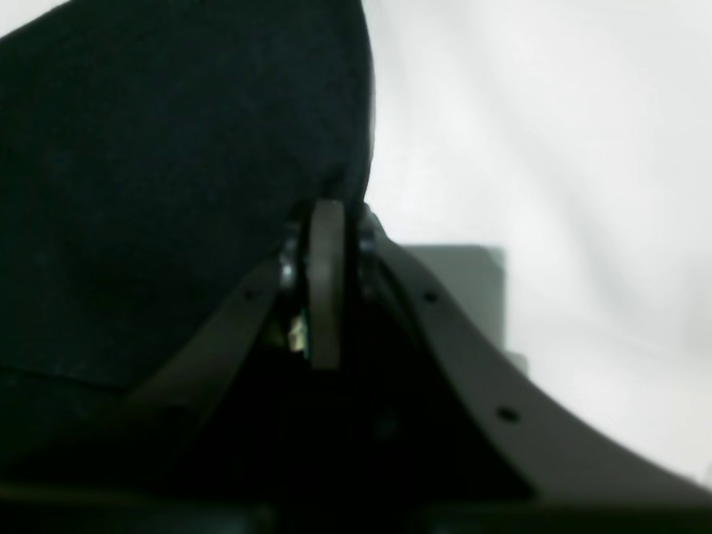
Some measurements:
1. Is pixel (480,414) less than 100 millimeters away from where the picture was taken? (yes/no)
yes
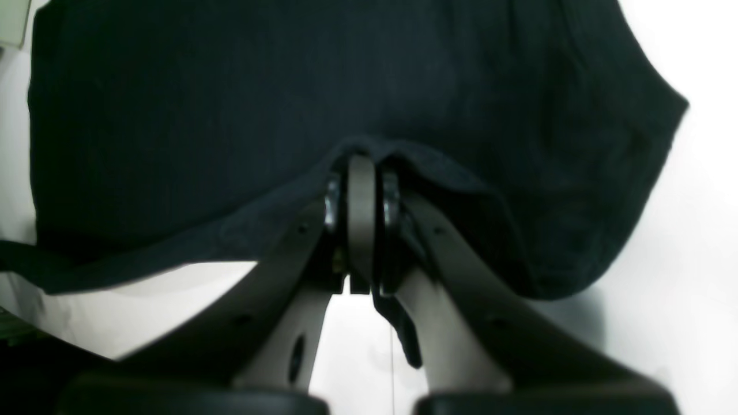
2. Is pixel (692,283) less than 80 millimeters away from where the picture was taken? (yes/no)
no
